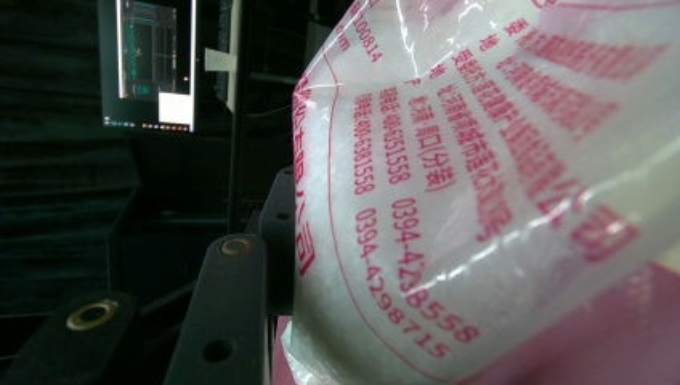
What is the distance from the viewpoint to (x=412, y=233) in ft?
0.212

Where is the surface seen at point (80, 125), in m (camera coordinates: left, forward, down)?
(1.449, 1.932, -0.374)

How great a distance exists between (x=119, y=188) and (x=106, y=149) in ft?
0.765

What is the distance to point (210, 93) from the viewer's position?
1.762 meters

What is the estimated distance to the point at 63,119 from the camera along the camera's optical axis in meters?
1.904

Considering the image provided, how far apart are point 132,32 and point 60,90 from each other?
0.654 meters

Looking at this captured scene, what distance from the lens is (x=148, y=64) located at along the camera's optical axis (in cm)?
163.2

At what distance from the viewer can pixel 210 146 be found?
76.01 inches

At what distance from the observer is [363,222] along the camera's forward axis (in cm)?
7.0

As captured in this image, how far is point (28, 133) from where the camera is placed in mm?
1877

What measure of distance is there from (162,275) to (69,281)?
0.934 meters

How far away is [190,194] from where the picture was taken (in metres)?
1.986

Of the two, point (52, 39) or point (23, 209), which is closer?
point (52, 39)

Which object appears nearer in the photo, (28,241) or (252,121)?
(252,121)

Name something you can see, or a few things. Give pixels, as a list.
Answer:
- bag [481, 199]

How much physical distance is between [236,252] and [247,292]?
0.59 inches

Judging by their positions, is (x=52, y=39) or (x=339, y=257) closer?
(x=339, y=257)

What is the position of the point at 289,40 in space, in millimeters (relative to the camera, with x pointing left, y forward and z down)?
(293, 2014, -880)
